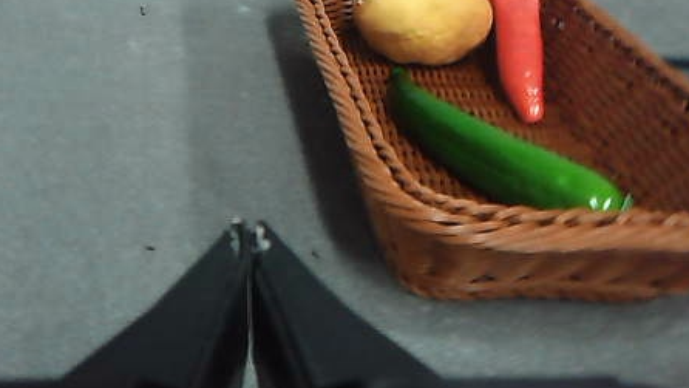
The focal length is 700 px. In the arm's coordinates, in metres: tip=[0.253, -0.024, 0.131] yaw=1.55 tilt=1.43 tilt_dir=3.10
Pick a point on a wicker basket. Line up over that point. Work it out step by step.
Wicker basket: at (362, 133)
Where the gripper would land: below the image
Error right in the image ≈ 0.054 m
Error up in the image ≈ 0.143 m
Image right, in the arm's axes = (cos(yaw), sin(yaw)) = (cos(1.55), sin(1.55)) = (0.021, 1.000)
Image up, in the arm's axes = (-sin(yaw), cos(yaw)) = (-1.000, 0.021)
Move = error right * image right + error up * image up = 0.054 * (0.021, 1.000) + 0.143 * (-1.000, 0.021) = (-0.142, 0.057) m
New position = tip + move = (0.253, -0.024) + (-0.142, 0.057) = (0.111, 0.033) m
Length of the move = sqrt((-0.142)^2 + 0.057^2) = 0.153 m
Lined up before moving (within 0.02 m)? 0.153 >= 0.02, so no
